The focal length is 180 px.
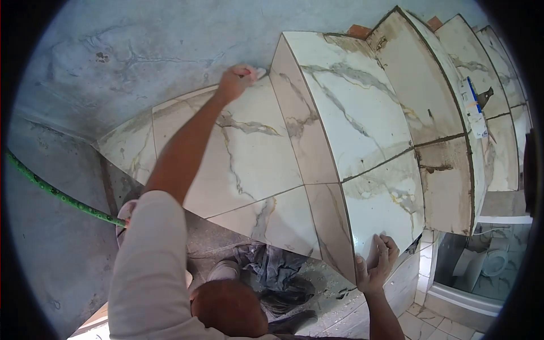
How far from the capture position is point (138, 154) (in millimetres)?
418

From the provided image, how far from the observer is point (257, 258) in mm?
539

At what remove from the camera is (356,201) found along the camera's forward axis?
314 mm

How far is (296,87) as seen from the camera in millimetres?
365

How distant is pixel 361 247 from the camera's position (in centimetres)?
31.1

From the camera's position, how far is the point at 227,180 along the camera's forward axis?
0.46 meters

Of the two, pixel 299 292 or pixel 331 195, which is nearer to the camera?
pixel 331 195

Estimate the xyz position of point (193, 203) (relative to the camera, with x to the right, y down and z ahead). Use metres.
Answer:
(-0.212, 0.083, 0.436)

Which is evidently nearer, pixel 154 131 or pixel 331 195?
pixel 331 195

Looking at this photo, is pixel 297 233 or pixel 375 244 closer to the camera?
pixel 375 244

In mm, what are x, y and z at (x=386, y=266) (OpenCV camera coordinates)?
(243, 198, 271)

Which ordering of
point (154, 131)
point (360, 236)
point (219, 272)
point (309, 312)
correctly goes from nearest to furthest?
point (360, 236) → point (154, 131) → point (219, 272) → point (309, 312)

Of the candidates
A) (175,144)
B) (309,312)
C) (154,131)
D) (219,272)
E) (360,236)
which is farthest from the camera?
(309,312)

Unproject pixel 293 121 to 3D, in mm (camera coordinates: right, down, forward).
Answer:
(58, -136, 444)

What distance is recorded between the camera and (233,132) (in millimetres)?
475

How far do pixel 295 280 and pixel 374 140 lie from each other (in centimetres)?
56.3

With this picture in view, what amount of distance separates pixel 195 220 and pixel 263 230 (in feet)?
0.82

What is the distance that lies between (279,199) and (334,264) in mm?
247

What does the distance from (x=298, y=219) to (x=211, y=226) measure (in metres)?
0.30

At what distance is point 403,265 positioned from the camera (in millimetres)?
715

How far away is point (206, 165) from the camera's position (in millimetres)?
451

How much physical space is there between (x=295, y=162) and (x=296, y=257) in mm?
342

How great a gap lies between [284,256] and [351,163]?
1.363ft
